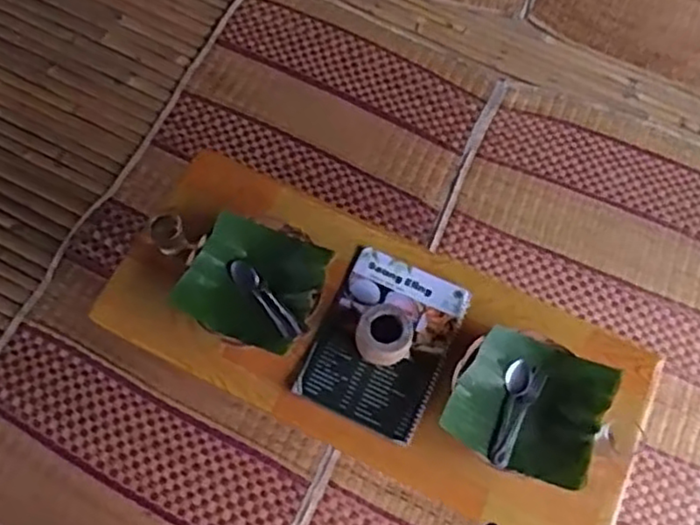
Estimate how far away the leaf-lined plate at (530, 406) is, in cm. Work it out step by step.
Endpoints: (451, 377), (608, 433)
Actual size ≈ 27.2 cm
Size in pixels = √((608 - 451)² + (433 - 377)²) = 167 px
Focal length ≈ 670 px
Depth = focal length × actual size / size in pixels = 670 × 27.2 / 167 = 109.1 cm
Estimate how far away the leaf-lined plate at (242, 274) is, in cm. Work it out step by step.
Endpoints: (193, 259), (315, 308)
Actual size ≈ 23.1 cm
Size in pixels = √((315 - 193)² + (308 - 259)²) = 131 px
Depth = focal length × actual size / size in pixels = 670 × 23.1 / 131 = 118.1 cm
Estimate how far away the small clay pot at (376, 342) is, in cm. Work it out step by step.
Endpoints: (384, 303), (384, 366)
Actual size ≈ 10.7 cm
Size in pixels = 366 - 303 = 63 px
Depth = focal length × actual size / size in pixels = 670 × 10.7 / 63 = 113.8 cm
